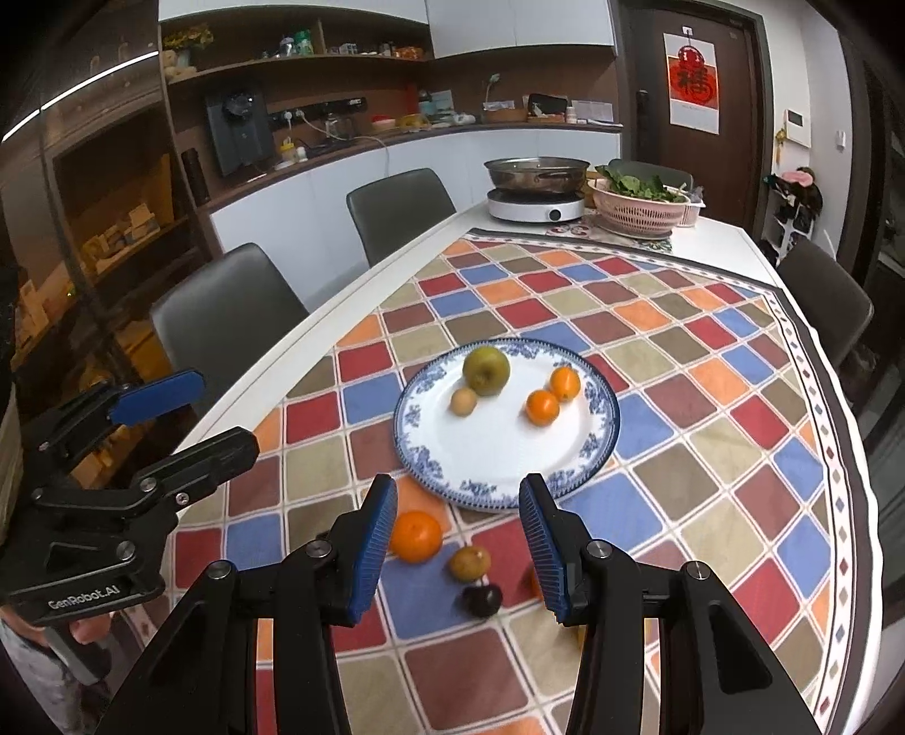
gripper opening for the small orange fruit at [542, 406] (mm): 32
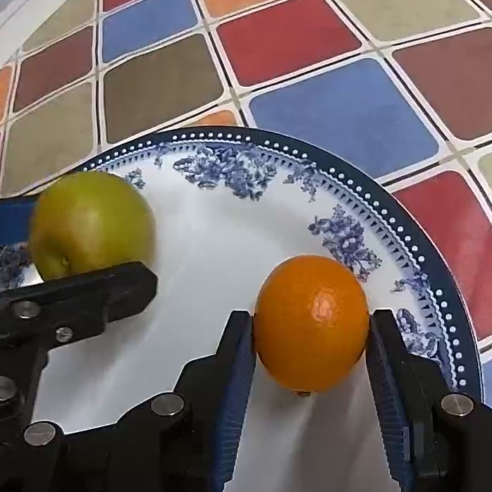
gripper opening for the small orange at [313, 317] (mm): 31
